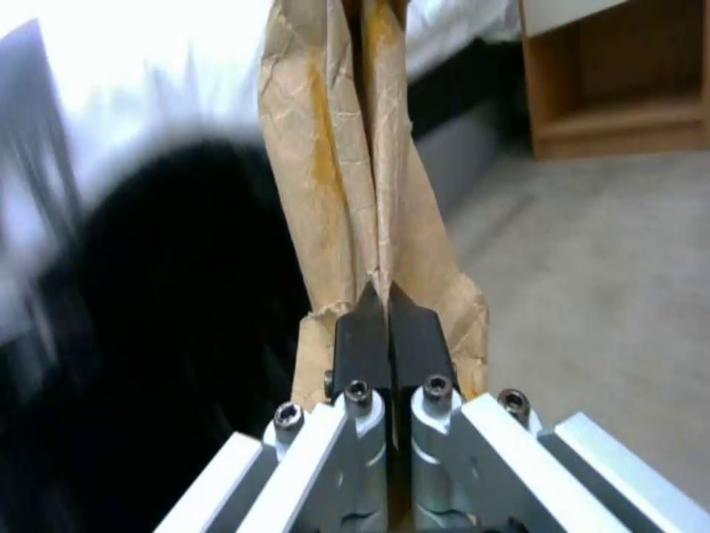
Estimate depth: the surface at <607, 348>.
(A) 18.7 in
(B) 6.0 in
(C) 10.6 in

(A)

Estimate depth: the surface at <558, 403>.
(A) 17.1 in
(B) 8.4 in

(A)

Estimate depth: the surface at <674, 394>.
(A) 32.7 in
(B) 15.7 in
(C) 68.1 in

(B)

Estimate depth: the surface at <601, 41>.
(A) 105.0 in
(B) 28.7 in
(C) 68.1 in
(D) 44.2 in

(D)

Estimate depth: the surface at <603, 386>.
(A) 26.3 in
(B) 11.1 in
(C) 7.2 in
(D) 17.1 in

(D)

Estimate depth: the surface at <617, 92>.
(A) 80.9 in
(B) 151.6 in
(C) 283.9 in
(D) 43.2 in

(D)

